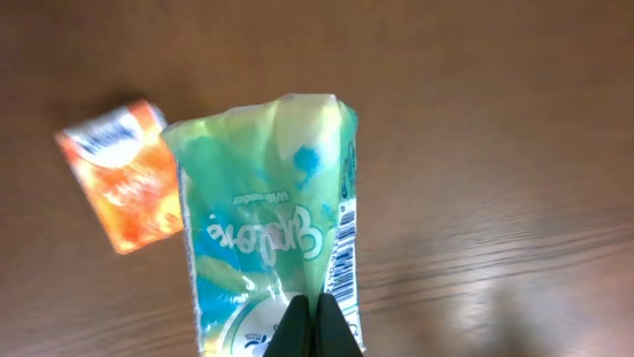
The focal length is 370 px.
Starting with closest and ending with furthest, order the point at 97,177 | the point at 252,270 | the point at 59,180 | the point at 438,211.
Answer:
the point at 252,270 → the point at 97,177 → the point at 59,180 → the point at 438,211

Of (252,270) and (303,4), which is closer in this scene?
(252,270)

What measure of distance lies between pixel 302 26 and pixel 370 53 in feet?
0.176

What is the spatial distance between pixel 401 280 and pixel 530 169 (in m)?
0.144

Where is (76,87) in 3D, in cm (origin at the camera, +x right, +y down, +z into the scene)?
(-15.8, -6.0, 24.4)

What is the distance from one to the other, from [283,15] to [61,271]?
23.3 cm

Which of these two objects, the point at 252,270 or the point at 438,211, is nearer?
the point at 252,270

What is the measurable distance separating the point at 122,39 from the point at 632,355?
0.509m

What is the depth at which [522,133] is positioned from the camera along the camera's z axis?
1.011 ft

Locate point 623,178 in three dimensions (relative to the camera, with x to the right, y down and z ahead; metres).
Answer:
(0.275, 0.000, 0.331)

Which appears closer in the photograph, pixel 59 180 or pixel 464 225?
pixel 59 180

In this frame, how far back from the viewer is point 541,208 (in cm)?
31.6

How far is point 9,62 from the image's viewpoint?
0.236 meters

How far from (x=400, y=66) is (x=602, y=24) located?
0.189m

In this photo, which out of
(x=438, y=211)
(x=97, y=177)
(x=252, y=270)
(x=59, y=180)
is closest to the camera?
(x=252, y=270)

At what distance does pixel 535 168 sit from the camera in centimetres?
31.3

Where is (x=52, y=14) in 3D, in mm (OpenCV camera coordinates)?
(-170, -105, 239)

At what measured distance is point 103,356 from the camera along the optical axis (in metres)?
0.257

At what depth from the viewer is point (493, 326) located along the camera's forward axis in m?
0.315

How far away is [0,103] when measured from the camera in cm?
23.6

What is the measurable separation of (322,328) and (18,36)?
0.908 ft

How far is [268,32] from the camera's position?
0.868 ft

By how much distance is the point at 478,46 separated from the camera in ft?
0.971
